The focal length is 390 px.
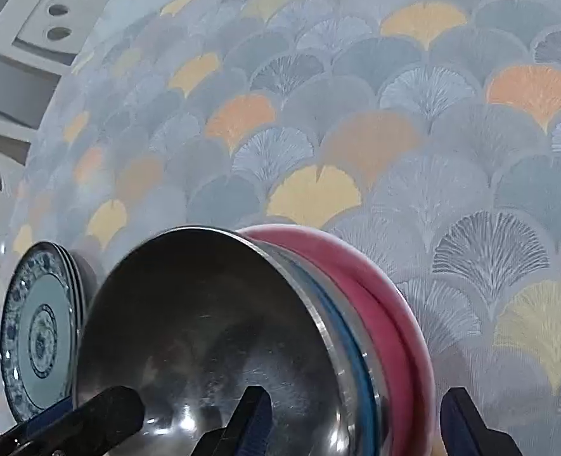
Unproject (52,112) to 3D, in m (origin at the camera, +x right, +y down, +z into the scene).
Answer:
(-0.330, -0.176, 0.474)

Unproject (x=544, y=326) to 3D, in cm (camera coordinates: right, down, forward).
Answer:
(11.7, 4.0, 14.0)

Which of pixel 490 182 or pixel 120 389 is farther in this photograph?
pixel 490 182

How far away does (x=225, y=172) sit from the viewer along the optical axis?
0.26 meters

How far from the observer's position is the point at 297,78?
0.26 m

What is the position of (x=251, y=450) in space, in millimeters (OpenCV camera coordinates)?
(-9, 56, 88)

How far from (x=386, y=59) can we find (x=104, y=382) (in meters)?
0.23

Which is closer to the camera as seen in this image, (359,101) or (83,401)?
(83,401)

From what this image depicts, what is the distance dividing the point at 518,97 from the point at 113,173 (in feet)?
1.05

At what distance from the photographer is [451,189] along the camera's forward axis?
0.596 ft

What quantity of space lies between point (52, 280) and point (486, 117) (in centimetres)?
35.6

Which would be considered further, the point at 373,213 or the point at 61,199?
the point at 61,199

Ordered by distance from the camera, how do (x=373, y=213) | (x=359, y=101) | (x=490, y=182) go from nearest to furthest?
(x=490, y=182) < (x=373, y=213) < (x=359, y=101)

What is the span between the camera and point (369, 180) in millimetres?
206

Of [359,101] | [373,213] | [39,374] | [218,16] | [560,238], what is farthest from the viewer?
[218,16]

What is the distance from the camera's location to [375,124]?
8.48 inches

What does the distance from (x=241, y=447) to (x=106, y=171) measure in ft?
1.04

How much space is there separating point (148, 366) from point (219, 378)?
3.0cm

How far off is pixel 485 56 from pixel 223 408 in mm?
235

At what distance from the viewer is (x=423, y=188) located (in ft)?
0.62

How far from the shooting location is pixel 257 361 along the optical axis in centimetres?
14.3

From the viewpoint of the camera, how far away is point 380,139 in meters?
0.21

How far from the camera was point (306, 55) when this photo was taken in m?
0.26
